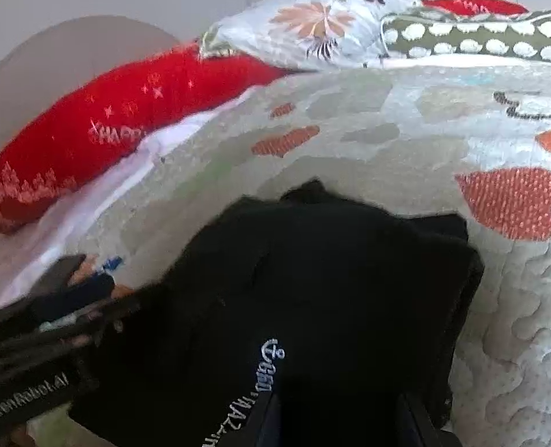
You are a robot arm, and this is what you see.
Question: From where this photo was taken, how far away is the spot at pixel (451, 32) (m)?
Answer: 0.508 metres

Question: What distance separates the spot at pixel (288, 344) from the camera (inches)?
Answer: 5.1 inches

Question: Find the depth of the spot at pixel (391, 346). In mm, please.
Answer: 115 millimetres

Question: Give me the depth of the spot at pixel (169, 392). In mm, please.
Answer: 137 millimetres

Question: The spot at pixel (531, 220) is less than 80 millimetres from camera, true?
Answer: nope

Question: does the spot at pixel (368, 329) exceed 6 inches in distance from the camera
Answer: nope

